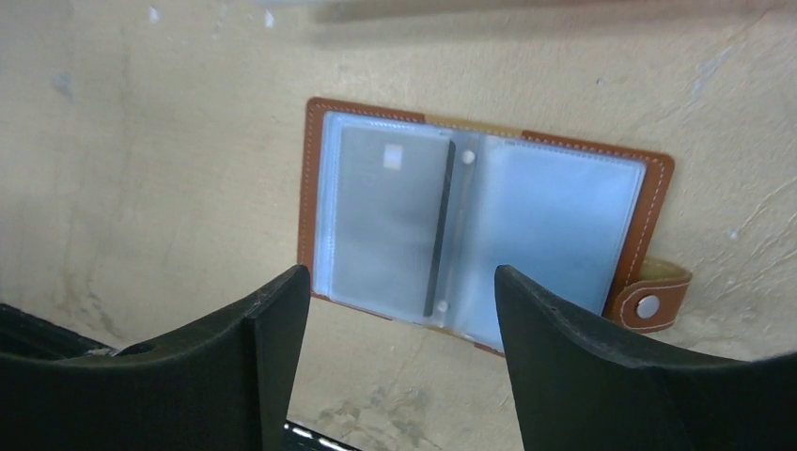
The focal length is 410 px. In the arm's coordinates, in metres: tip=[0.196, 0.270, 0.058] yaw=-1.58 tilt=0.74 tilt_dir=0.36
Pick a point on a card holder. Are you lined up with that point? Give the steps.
Card holder: at (444, 197)
Where the gripper would land if it went straight down: (435, 242)
Offset right in the picture ≈ 0.004 m
Offset up in the picture ≈ 0.022 m
Picture right, in the arm's axes = (cos(yaw), sin(yaw)) = (cos(-1.58), sin(-1.58)) = (-0.009, -1.000)
Picture up, in the arm's axes = (-sin(yaw), cos(yaw)) = (1.000, -0.009)
Move = offset right × picture right + offset up × picture up = 0.004 × (-0.009, -1.000) + 0.022 × (1.000, -0.009) = (0.022, -0.004) m
Target = tip + move = (0.196, 0.270) + (0.022, -0.004) = (0.218, 0.266) m
Distance to move = √(0.022² + (-0.004)²) = 0.022 m
Lined up (within 0.02 m)? 0.022 ≥ 0.02, so no
